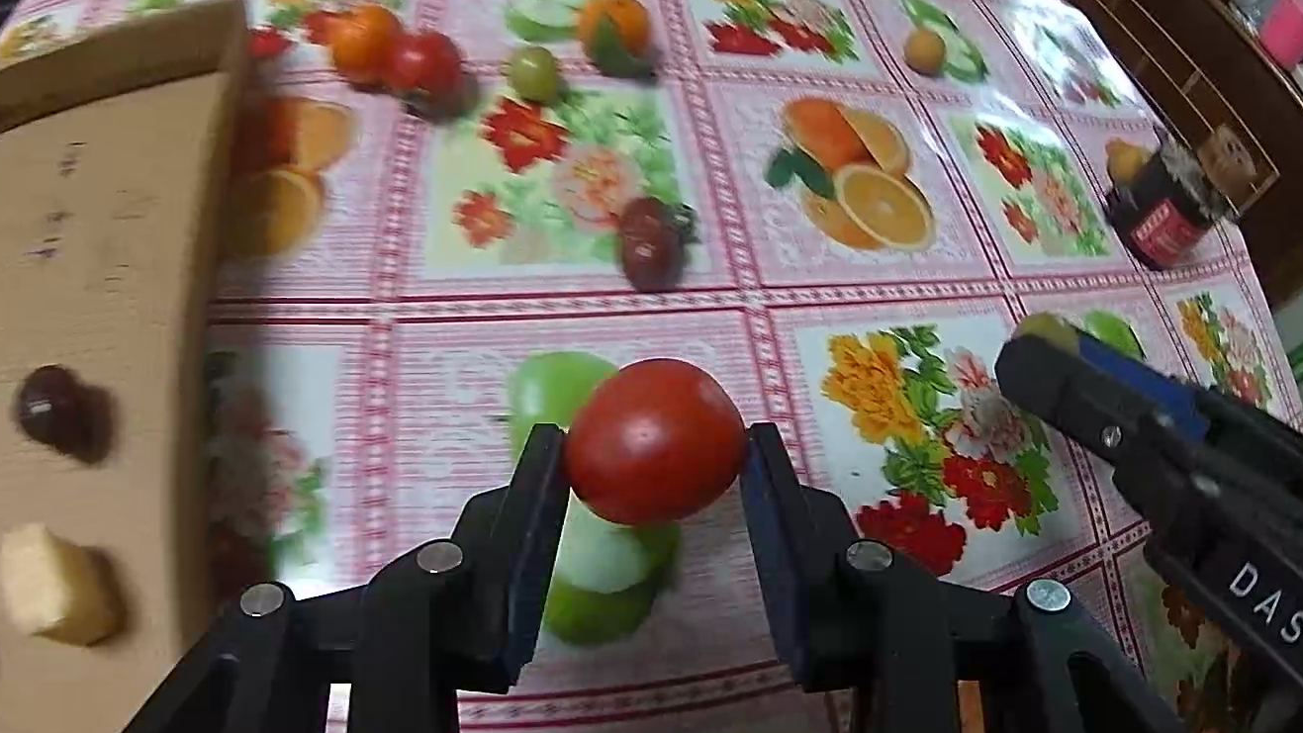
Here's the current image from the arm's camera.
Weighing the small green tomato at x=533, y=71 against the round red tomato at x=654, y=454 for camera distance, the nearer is the round red tomato.
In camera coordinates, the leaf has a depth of 243 millimetres.
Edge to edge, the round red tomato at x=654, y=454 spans 35 millimetres.
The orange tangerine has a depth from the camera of 215 millimetres.
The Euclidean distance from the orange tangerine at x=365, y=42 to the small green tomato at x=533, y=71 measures 72 millimetres.
